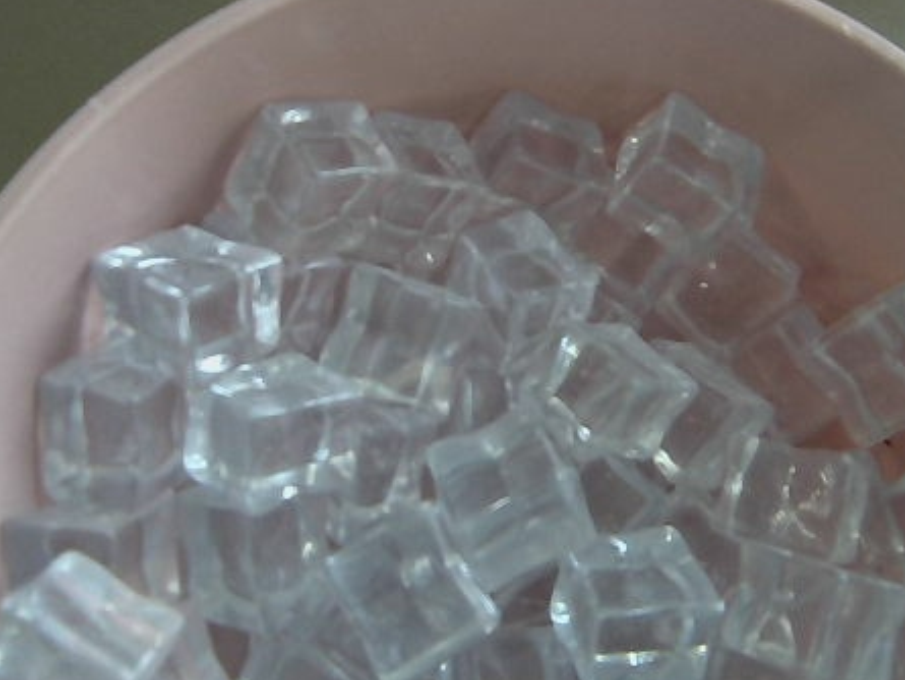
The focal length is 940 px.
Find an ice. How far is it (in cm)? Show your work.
Location: (501, 473)
Endpoints: (482, 428), (543, 570)
Apparent span = √((543 - 482)² + (570 - 428)²) = 155 px
Real span ≈ 2.8 cm
Distance = focal length × real span / apparent span = 940 × 2.8 / 155 = 17.0 cm
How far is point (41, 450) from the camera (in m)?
0.16
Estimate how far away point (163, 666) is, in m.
0.15
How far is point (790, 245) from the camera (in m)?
0.21
